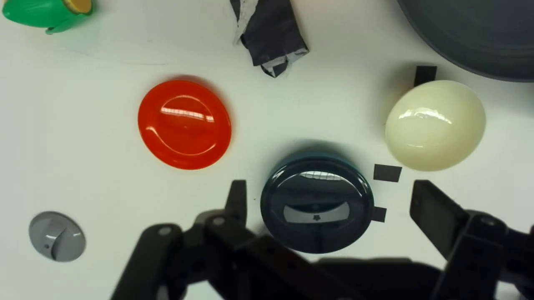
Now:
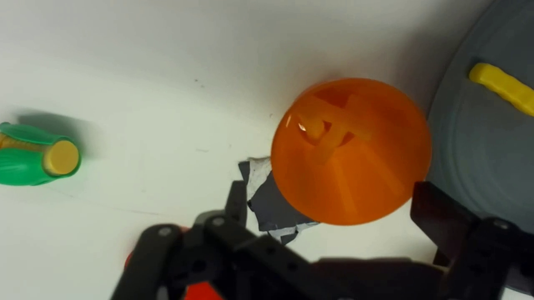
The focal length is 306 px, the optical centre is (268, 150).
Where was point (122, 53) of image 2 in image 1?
out of view
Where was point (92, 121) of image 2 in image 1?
out of view
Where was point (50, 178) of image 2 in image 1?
[71, 15]
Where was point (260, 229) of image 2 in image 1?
[255, 63]
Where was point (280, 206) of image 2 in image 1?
[270, 36]
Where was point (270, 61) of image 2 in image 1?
out of view
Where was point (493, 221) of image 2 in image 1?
on the gripper
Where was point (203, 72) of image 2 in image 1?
out of view
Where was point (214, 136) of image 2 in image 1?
out of view
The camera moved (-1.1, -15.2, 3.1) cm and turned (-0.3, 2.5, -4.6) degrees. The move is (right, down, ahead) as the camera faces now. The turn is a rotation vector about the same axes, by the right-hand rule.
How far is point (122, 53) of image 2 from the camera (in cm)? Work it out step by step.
In image 1: out of view, so can't triangulate
Depth ≈ 22.0 cm
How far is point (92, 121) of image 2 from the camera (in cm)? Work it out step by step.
In image 1: out of view, so can't triangulate
Depth ≈ 24.0 cm
